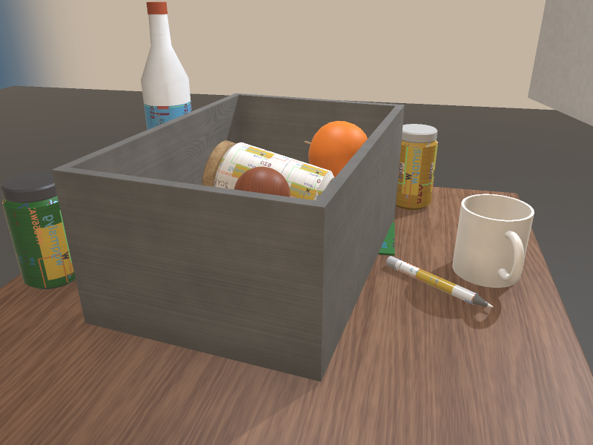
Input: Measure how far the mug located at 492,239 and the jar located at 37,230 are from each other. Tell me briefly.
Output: Somewhere around 509 millimeters.
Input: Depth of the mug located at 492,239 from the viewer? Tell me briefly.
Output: Estimated at 576 millimeters.
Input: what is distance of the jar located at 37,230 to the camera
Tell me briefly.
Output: Around 563 millimeters.
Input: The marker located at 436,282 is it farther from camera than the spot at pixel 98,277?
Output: Yes.
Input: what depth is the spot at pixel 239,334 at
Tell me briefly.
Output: Somewhere near 466 millimeters.
